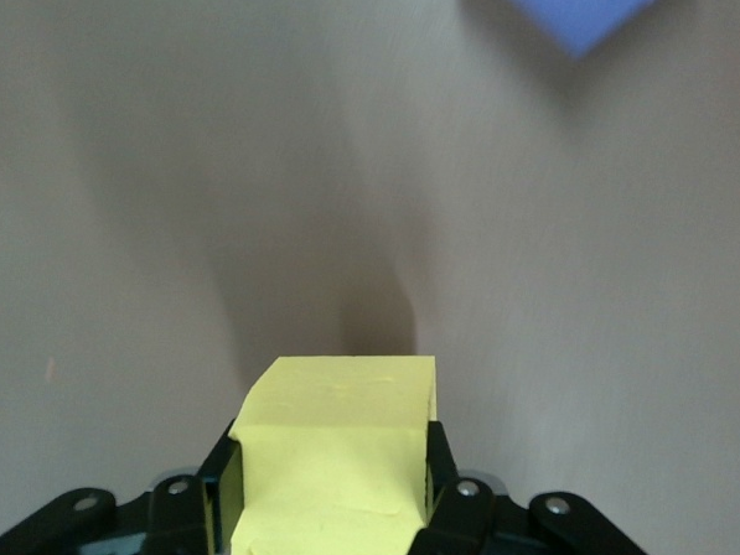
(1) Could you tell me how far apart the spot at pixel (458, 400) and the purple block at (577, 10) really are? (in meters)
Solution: Close to 0.163 meters.
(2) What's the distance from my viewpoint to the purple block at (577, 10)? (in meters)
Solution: I'd estimate 0.180 meters.
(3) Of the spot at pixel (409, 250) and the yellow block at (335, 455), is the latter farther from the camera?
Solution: Nope
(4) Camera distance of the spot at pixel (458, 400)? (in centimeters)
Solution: Somewhere near 21.2 centimeters.
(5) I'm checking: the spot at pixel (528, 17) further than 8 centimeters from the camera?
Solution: Yep
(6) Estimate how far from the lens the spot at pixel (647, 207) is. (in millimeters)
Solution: Estimated at 191 millimeters.
